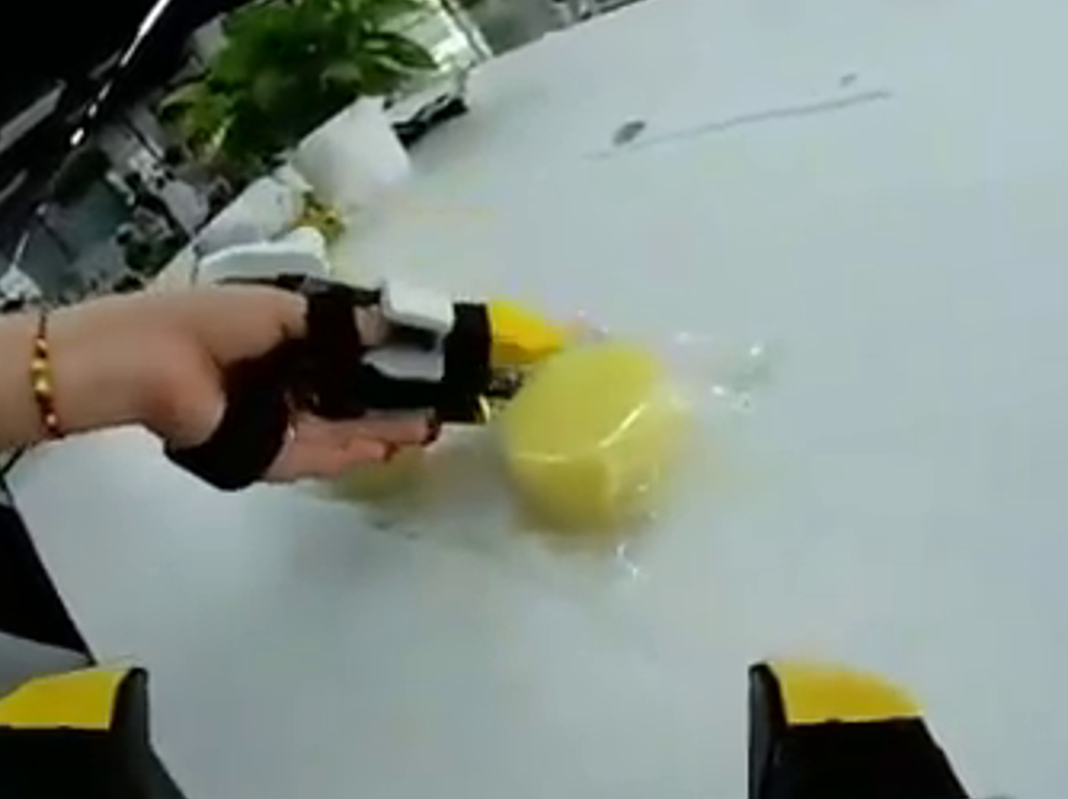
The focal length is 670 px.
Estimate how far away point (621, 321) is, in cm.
37.2
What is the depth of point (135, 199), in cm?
547.0
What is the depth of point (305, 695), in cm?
29.7
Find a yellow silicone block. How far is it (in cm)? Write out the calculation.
Position in the image: (593, 429)
Endpoints: (514, 475), (680, 399)
Size in the image = sqrt((680 - 514)^2 + (475 - 399)^2) = 183 px
Real size ≈ 7.6 cm
Depth = focal length * real size / size in the image = 670 * 7.6 / 183 = 27.8 cm
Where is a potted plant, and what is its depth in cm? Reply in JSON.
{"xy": [302, 68], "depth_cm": 78.8}
